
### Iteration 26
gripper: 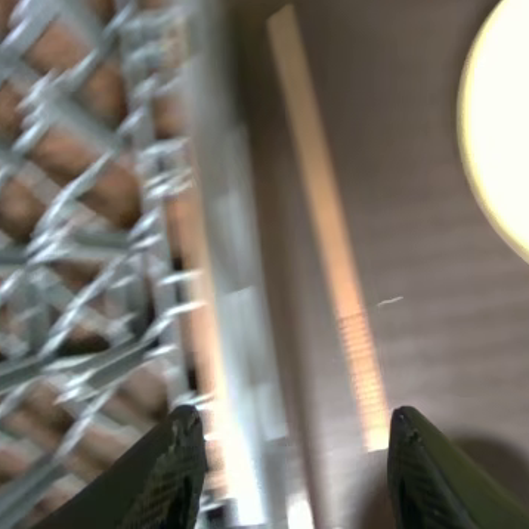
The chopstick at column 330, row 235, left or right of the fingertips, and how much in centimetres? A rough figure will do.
2 cm right.

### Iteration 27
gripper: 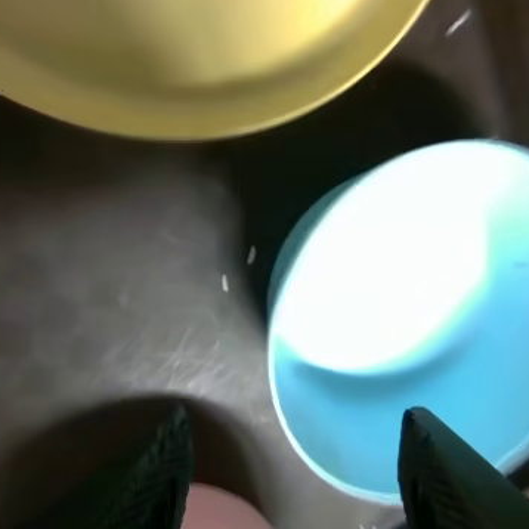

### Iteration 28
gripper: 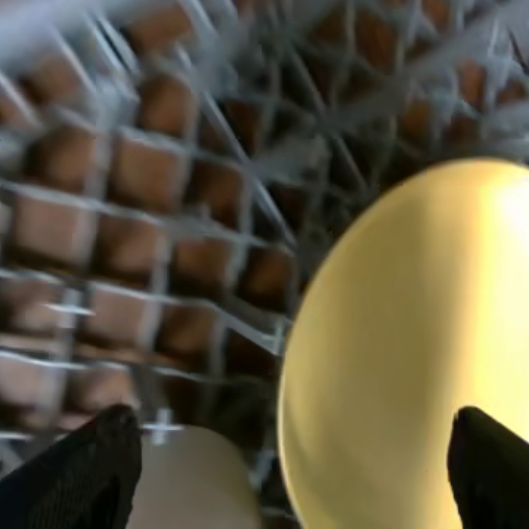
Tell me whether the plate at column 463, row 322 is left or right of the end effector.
Right.
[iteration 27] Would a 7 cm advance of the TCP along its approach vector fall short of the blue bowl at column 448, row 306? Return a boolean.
True
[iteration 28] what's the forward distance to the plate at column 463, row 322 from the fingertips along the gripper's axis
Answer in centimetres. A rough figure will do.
About 13 cm.
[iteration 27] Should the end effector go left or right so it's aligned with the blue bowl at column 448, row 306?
Right.
